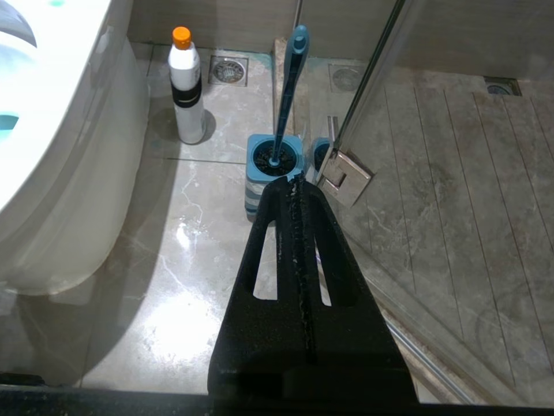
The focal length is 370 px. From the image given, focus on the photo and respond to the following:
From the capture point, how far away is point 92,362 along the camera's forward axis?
2.047 ft

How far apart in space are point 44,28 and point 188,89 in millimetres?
293

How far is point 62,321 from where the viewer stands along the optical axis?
0.644 meters

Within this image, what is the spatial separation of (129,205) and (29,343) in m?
0.306

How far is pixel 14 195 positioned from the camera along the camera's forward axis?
0.323 metres

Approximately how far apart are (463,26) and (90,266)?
0.647 m

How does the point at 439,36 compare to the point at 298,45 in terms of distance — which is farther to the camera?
the point at 298,45

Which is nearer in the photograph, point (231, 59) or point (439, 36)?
point (439, 36)

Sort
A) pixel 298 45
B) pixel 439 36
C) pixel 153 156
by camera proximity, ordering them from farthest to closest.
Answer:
pixel 153 156
pixel 298 45
pixel 439 36

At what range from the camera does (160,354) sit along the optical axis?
2.098ft

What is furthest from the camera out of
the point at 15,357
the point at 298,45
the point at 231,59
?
the point at 231,59

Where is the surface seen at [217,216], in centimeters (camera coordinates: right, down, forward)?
(-12.4, 1.9, 76.4)

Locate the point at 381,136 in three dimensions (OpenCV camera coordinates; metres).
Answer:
(0.112, -0.077, 0.408)

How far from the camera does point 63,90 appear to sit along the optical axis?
38.0cm

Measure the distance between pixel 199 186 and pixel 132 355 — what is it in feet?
1.154

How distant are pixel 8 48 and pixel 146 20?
0.466m

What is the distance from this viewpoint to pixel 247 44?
0.959 m

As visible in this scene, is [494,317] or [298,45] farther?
[494,317]

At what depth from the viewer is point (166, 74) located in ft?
2.953

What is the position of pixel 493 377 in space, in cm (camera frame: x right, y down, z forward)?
(38.9, 30.4, 68.2)

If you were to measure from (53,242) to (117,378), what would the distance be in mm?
289

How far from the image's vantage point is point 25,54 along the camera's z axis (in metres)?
0.487

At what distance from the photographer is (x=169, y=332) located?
0.655 m
